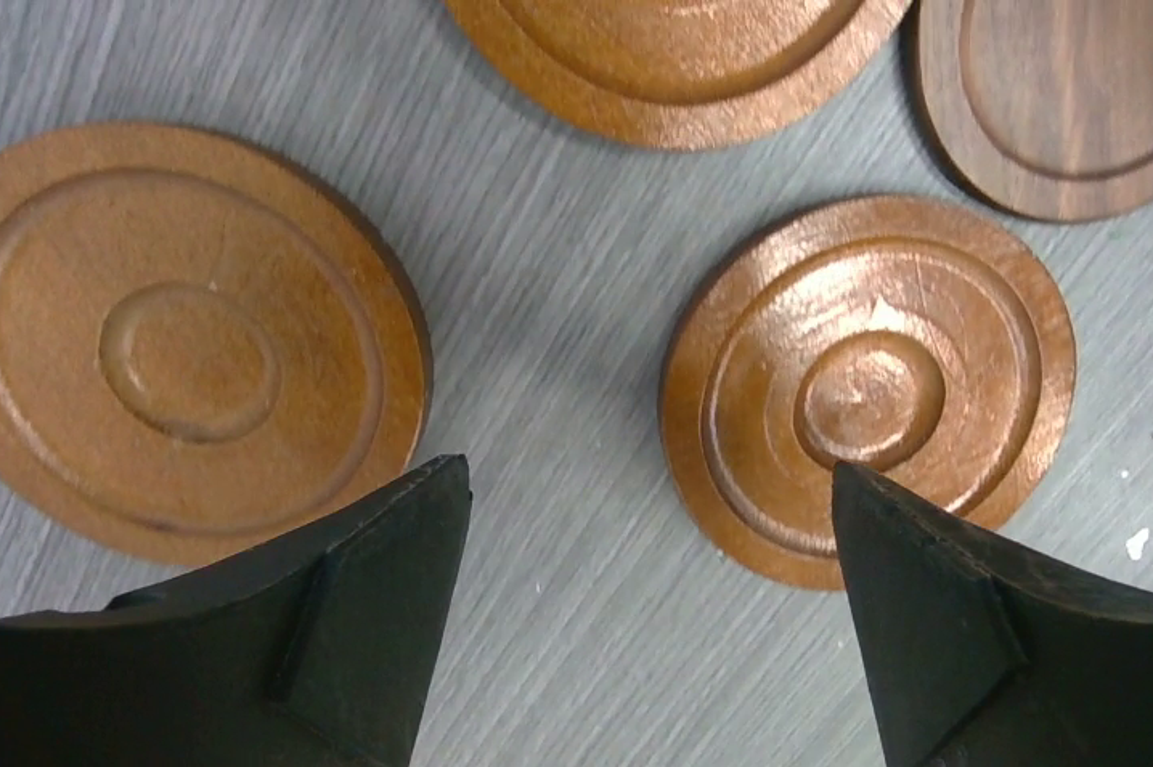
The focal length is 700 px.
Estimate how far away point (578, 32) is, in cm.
14.4
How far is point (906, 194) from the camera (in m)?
0.162
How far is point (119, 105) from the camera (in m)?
0.149
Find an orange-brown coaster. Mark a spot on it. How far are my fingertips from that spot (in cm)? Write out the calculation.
Where the fingertips would meet: at (648, 472), depth ≈ 14.9 cm
Orange-brown coaster: at (874, 345), depth ≈ 17.5 cm
Ahead = object depth - fingertip depth = 17.5 - 14.9 = 2.6 cm
Right of the fingertips ≈ 5.7 cm
Down from the fingertips ≈ -2.9 cm
Straight-line distance = sqrt(ahead^2 + right^2 + down^2) = sqrt(2.6^2 + 5.7^2 + (-2.9)^2) = 6.9 cm
